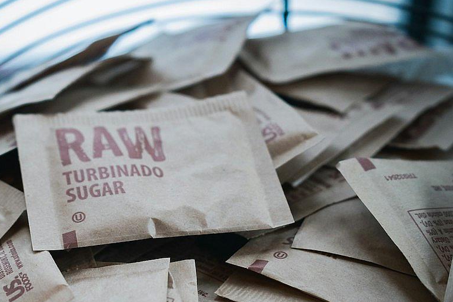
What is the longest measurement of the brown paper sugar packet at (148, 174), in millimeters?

83mm

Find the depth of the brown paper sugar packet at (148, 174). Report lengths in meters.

0.379m

